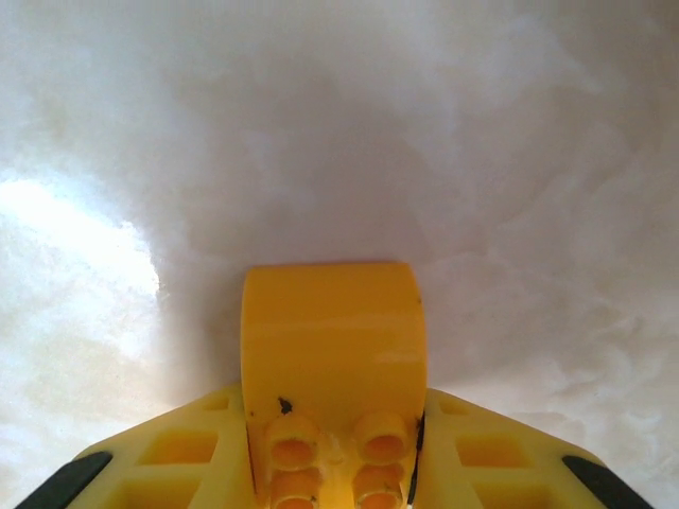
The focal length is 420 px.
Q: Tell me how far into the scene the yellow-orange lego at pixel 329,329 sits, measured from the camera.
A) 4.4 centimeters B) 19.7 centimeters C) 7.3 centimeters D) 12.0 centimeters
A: C
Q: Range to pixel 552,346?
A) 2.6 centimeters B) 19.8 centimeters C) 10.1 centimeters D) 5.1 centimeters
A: C
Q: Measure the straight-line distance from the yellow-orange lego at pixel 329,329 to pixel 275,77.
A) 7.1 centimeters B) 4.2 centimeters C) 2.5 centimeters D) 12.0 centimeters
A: B
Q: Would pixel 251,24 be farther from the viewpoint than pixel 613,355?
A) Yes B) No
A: B
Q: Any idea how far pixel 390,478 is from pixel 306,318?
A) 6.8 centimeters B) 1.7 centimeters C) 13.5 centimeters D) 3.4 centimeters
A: D
